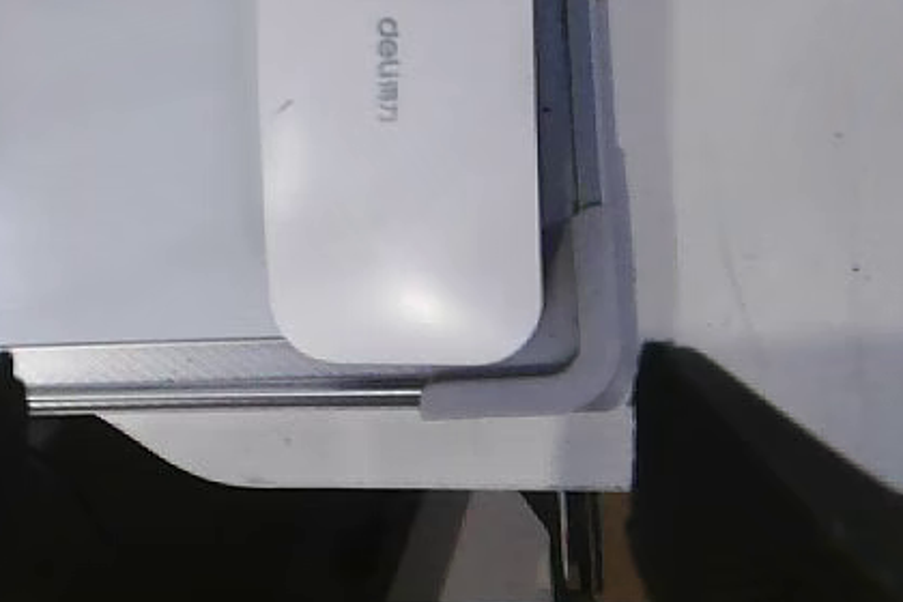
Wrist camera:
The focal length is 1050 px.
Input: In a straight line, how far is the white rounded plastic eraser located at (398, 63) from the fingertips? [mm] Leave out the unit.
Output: 119
